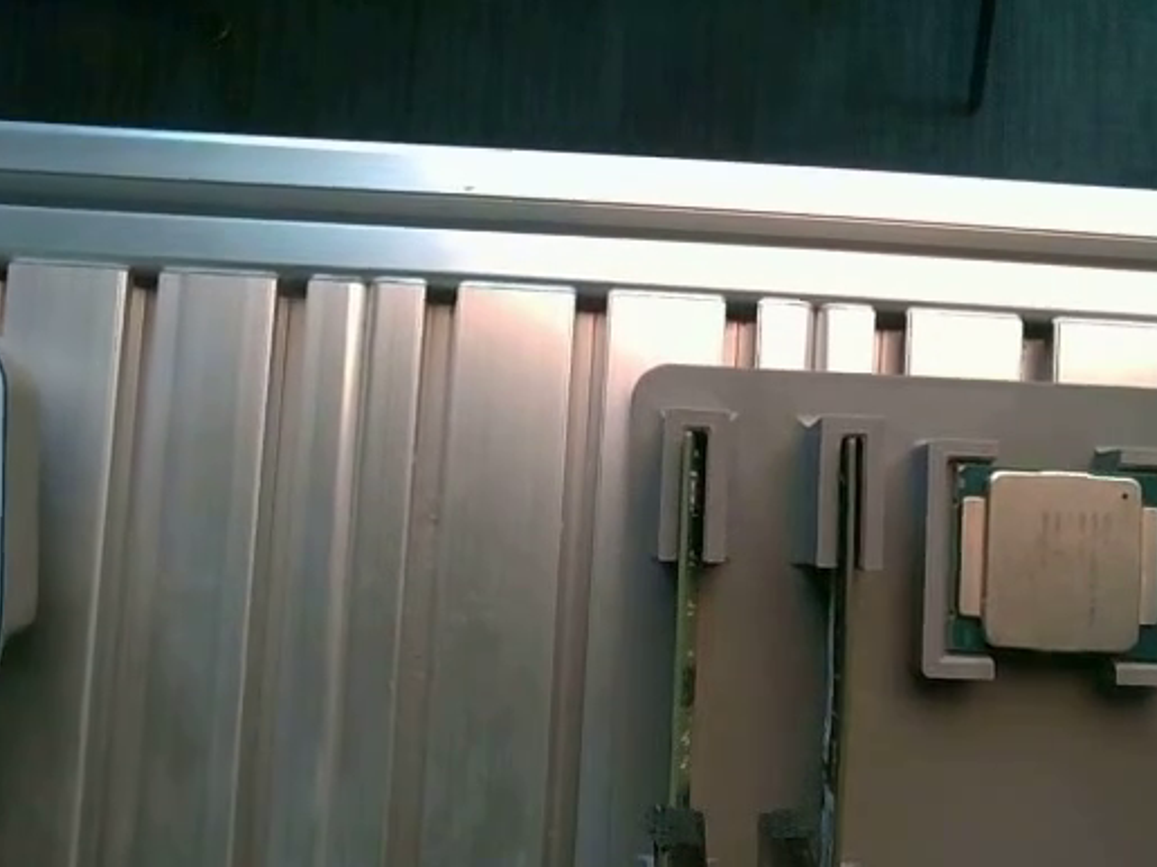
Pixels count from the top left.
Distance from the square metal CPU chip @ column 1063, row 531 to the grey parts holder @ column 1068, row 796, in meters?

Straight line: 0.069 m.

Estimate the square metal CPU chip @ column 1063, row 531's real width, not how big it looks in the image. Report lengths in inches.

The square metal CPU chip @ column 1063, row 531: about 1.5 in.

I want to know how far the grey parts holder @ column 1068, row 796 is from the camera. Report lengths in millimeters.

Maybe 222 mm.

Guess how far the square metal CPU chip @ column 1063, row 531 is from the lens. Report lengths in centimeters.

Approximately 21.2 cm.

